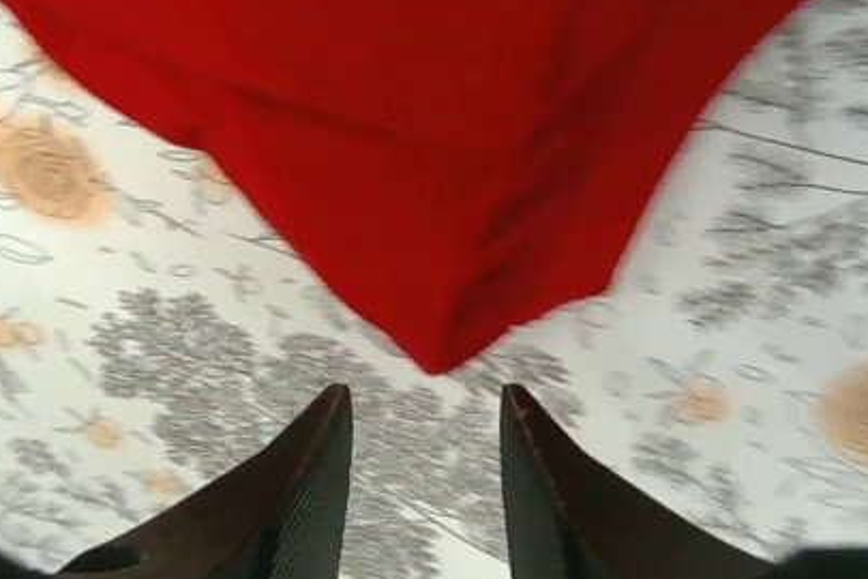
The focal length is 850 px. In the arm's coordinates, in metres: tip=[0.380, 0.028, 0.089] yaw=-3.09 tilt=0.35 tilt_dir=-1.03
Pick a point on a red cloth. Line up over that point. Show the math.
Red cloth: at (442, 5)
Where the gripper would land: (476, 223)
Gap right in the image ≈ -0.008 m
Gap up in the image ≈ 0.052 m
Image right, in the arm's axes = (cos(yaw), sin(yaw)) = (cos(-3.09), sin(-3.09)) = (-0.999, -0.052)
Image up, in the arm's axes = (-sin(yaw), cos(yaw)) = (0.052, -0.999)
Move = gap right * image right + gap up * image up = -0.008 * (-0.999, -0.052) + 0.052 * (0.052, -0.999) = (0.011, -0.052) m
Target = tip + move = (0.380, 0.028) + (0.011, -0.052) = (0.391, -0.024) m
Distance to move = sqrt(0.011^2 + (-0.052)^2) = 0.053 m
Lined up before the move (within 0.02 m)? 0.053 >= 0.02, so no
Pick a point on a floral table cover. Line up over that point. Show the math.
Floral table cover: at (28, 322)
Where the gripper would land: (476, 223)
Gap right in the image ≈ -0.142 m
Gap up in the image ≈ -0.052 m
Image right, in the arm's axes = (cos(yaw), sin(yaw)) = (cos(-3.09), sin(-3.09)) = (-0.999, -0.052)
Image up, in the arm's axes = (-sin(yaw), cos(yaw)) = (0.052, -0.999)
Move = gap right * image right + gap up * image up = -0.142 * (-0.999, -0.052) + (-0.052) * (0.052, -0.999) = (0.139, 0.059) m
Target = tip + move = (0.380, 0.028) + (0.139, 0.059) = (0.519, 0.087) m
Distance to move = sqrt(0.139^2 + 0.059^2) = 0.151 m
Lined up before the move (within 0.02 m)? 0.151 >= 0.02, so no
